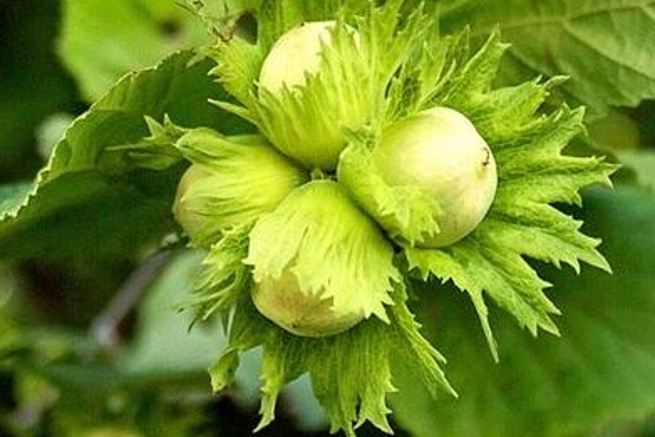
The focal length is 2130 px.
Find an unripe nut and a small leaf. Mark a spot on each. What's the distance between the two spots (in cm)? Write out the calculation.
Unripe nut: pixel (320, 102), depth ≈ 24.6 cm
Small leaf: pixel (124, 0), depth ≈ 37.4 cm
Gap in the image plane ≈ 3.7 cm
Depth gap = 37.4 − 24.6 = 12.8 cm
Straight-line distance = √(gap in the image plane² + depth gap²) = √(3.7² + 12.8²) = 13.3 cm
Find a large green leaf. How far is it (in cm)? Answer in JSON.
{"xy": [595, 340], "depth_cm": 32.8}
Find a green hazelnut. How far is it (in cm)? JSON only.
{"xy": [319, 263], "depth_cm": 23.5}
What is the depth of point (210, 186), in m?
0.248
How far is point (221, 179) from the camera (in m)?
0.248
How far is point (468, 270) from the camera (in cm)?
24.4
